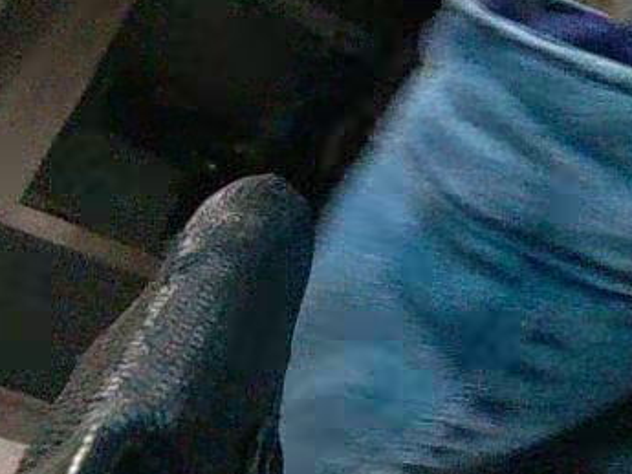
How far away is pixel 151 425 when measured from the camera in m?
0.061

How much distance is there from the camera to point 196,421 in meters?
0.065

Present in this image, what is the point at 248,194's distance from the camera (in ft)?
0.301

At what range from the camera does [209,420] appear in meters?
0.066

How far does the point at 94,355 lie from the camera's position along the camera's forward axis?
0.069 metres

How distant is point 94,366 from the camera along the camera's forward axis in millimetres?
67

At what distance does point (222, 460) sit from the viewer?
0.227 feet

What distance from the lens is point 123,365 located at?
0.065 m

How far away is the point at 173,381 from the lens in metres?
0.064

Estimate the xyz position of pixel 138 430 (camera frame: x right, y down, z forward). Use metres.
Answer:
(-0.013, 0.014, 0.060)
